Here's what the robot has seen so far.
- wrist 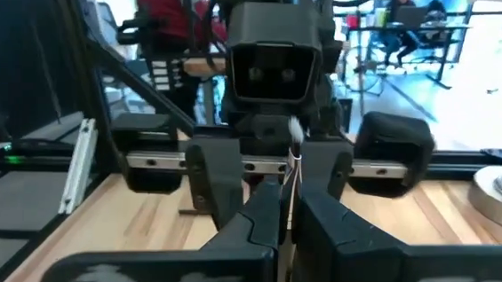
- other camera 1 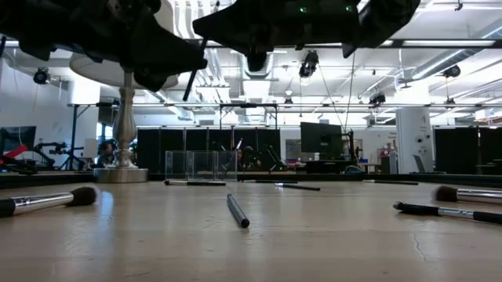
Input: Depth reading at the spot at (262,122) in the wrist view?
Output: 17.2 cm
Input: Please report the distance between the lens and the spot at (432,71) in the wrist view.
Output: 414.1 cm
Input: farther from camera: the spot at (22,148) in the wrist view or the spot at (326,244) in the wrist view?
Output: The spot at (22,148) in the wrist view
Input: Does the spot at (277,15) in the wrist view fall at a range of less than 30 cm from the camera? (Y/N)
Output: Y
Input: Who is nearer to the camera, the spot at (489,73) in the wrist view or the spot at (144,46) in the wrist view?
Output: The spot at (144,46) in the wrist view
